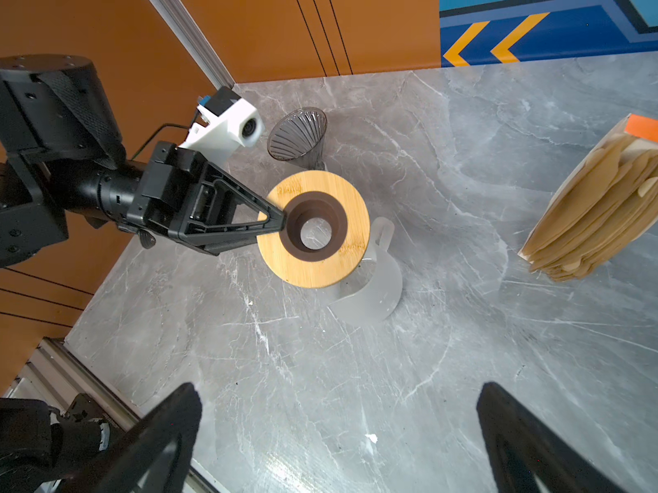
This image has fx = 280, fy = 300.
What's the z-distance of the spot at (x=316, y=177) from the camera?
25.1 centimeters

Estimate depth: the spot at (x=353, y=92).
58.2 centimeters

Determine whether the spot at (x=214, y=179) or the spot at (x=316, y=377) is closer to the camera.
the spot at (x=214, y=179)

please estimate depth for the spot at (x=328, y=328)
38.2 centimeters

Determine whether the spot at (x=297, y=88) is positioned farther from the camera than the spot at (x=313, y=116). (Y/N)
Y

